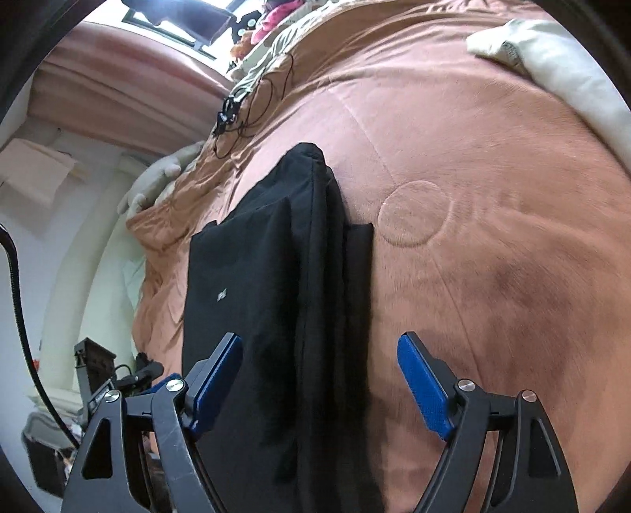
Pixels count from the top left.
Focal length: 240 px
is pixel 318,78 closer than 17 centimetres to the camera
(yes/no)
no
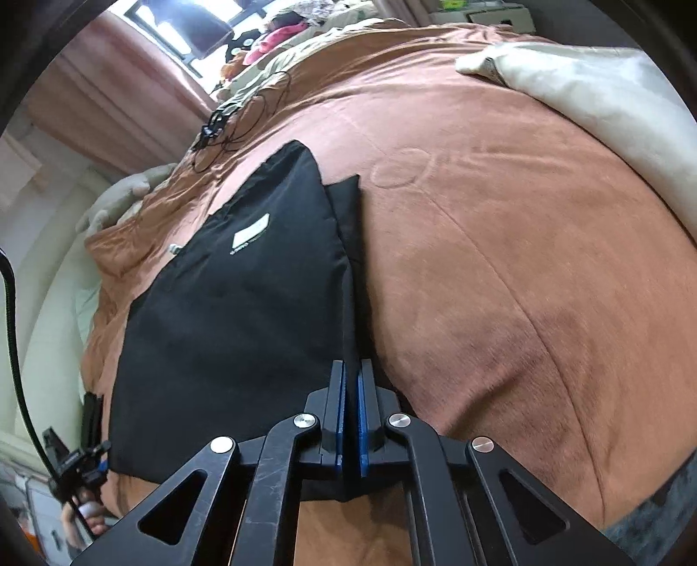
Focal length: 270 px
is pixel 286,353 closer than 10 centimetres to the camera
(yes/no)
no
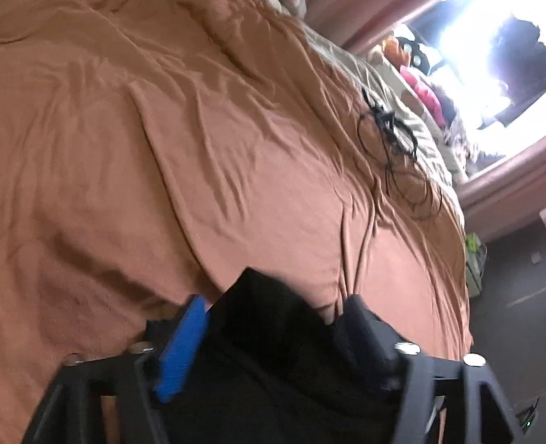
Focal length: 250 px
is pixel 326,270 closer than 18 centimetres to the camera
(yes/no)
no
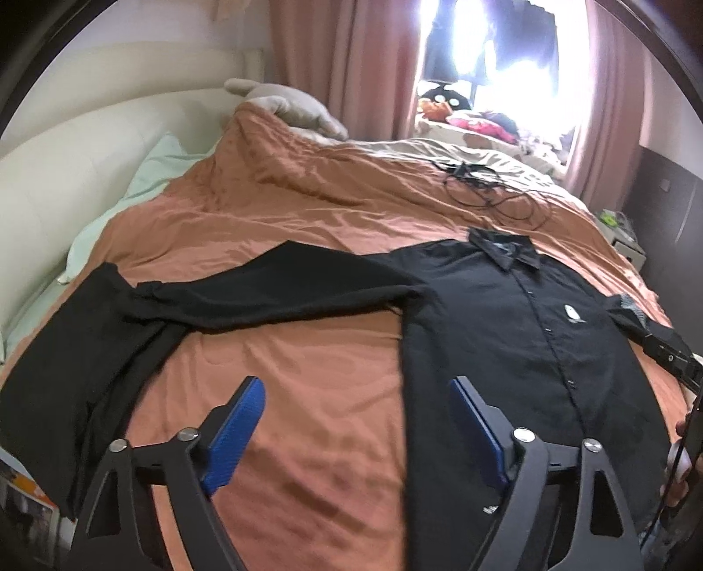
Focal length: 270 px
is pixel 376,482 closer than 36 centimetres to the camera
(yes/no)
yes
